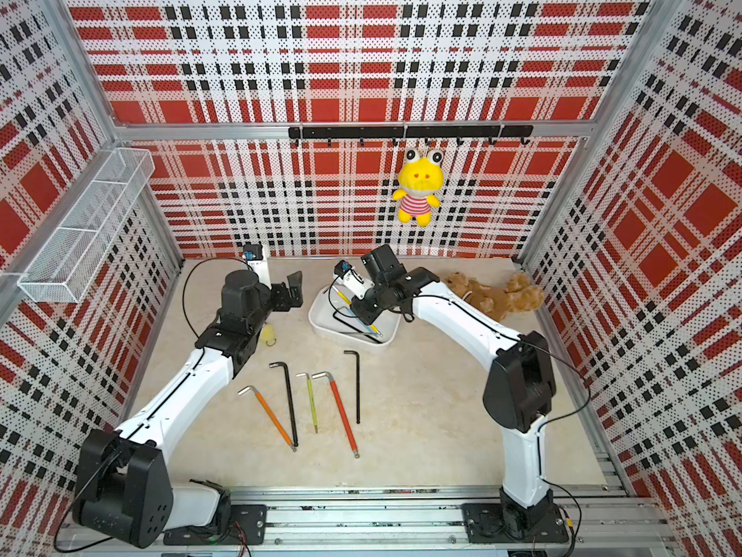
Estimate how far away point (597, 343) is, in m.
0.948
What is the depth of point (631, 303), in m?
0.833
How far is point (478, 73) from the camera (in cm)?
83.3
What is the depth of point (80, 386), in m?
0.811
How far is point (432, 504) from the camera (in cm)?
78.6
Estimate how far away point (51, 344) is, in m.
0.734
